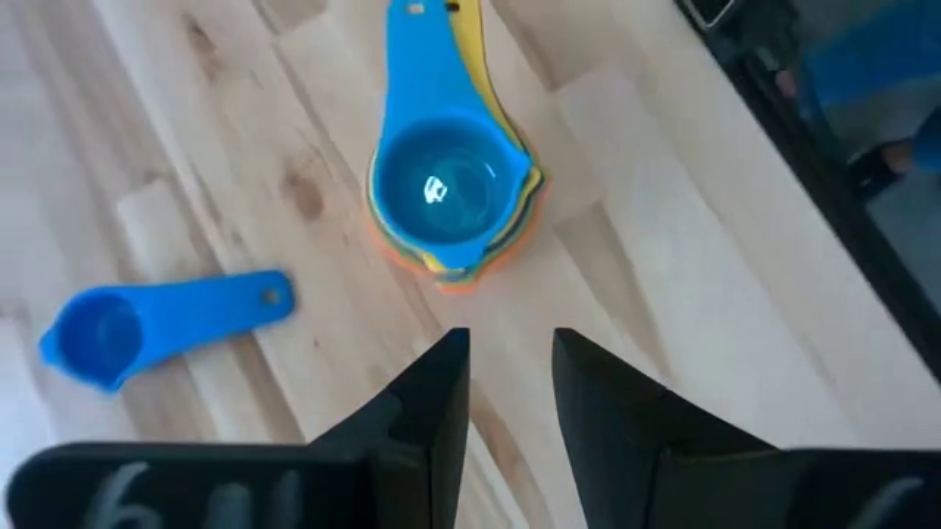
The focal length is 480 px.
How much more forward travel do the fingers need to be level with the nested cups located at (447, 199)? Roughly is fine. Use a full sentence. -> The along-axis distance from the fingertips to the nested cups located at (447, 199) works out to 12 cm.
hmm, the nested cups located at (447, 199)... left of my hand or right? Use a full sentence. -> In the photo, the nested cups located at (447, 199) is found to the left of the gripper.
